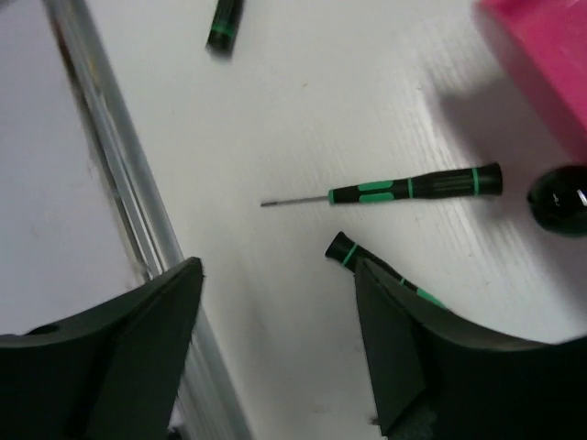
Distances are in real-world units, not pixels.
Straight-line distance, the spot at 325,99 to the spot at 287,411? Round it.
8 in
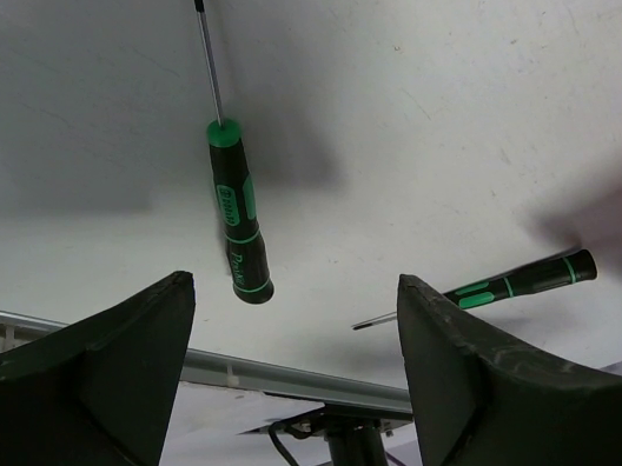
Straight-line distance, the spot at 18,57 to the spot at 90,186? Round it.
2 in
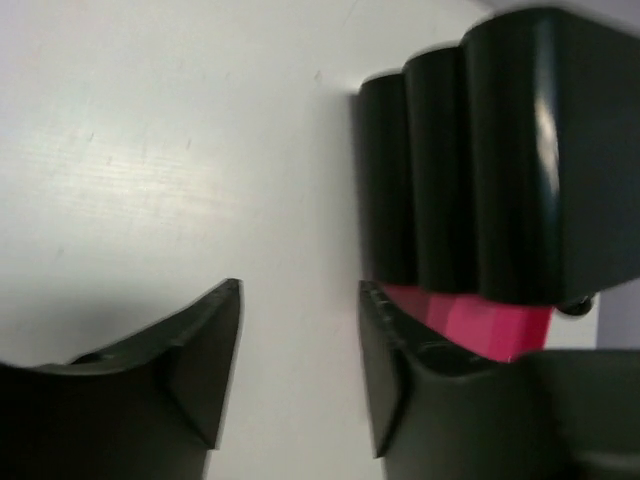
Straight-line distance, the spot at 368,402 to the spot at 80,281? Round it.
10 in
